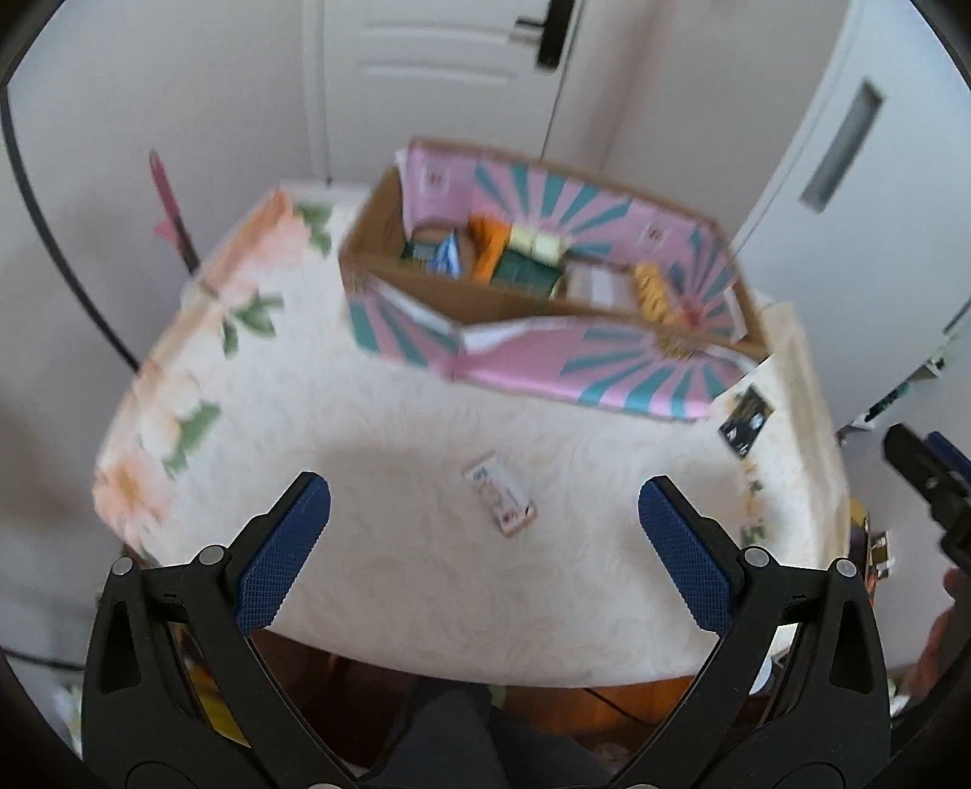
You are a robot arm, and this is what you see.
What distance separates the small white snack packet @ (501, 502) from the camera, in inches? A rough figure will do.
9 in

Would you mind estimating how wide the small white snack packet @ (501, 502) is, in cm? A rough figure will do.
3 cm

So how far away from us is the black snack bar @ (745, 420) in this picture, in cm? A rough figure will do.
30 cm

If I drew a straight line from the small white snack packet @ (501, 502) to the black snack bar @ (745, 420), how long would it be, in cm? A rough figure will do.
26 cm

